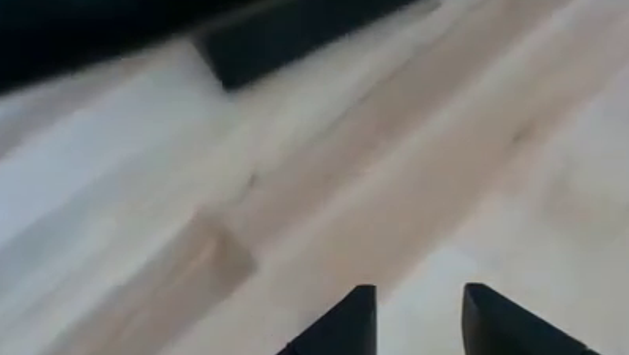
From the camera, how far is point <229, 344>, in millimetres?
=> 190 mm
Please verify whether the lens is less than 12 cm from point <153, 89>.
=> No
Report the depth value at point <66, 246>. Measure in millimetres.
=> 226 mm
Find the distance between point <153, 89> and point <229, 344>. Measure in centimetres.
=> 14.1 cm
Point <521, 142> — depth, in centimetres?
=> 22.0 cm
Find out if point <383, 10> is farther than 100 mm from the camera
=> Yes
